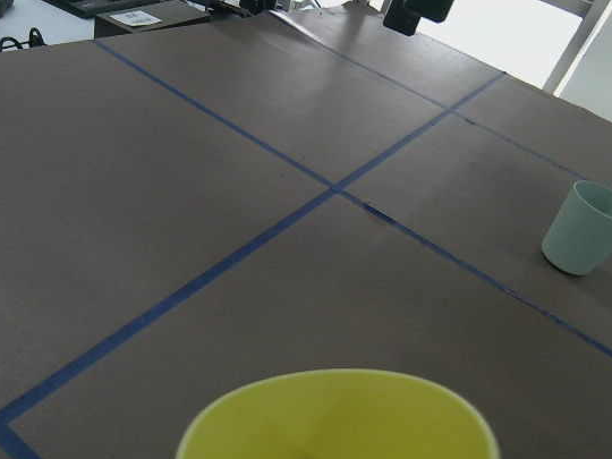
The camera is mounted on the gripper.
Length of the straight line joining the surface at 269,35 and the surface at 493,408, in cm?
72.1 cm
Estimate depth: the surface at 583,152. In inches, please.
36.1 in
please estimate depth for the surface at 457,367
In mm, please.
420 mm
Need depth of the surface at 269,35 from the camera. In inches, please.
35.7 in
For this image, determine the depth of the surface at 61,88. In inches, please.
22.6 in
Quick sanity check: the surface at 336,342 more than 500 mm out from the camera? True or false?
False
